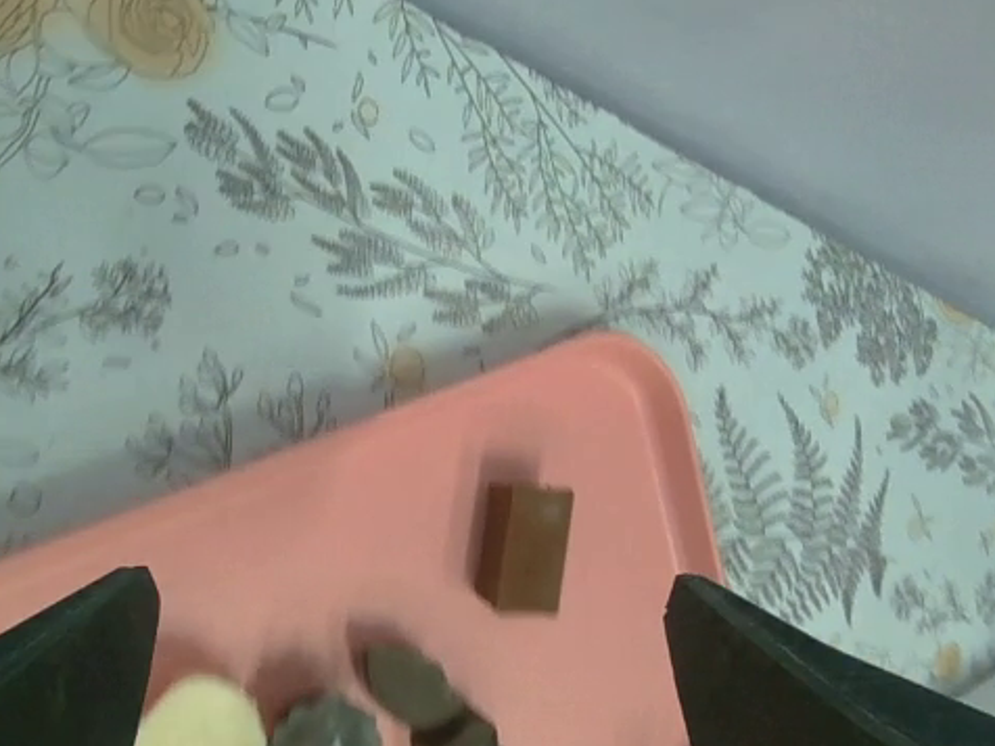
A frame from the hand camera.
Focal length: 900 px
distance from fingertips to the pink tray seen at (x=310, y=550) - 0.10 m.
the chocolate seen at (x=525, y=531) left-right offset - Right: 0.03 m.
fingertip plane to the chocolate seen at (x=525, y=531) - 0.07 m.
